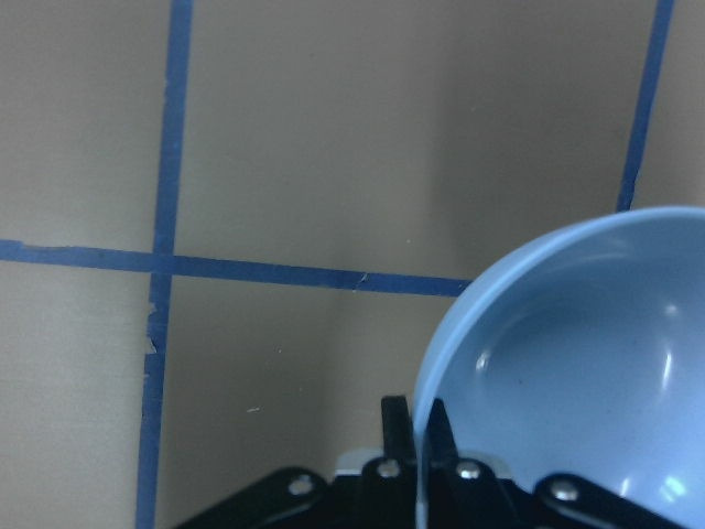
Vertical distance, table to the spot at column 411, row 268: 0 cm.
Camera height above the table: 26 cm.
